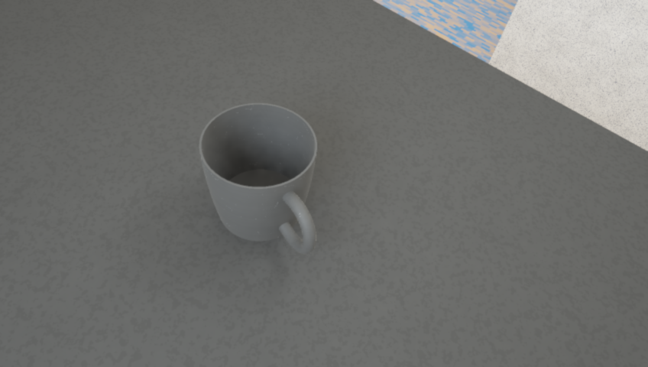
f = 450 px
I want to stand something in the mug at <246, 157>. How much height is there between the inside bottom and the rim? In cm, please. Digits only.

7.6

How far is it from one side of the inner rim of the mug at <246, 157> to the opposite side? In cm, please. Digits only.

8.6

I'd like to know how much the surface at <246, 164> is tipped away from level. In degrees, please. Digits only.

82

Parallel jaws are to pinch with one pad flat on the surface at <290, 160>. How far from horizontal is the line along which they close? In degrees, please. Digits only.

6

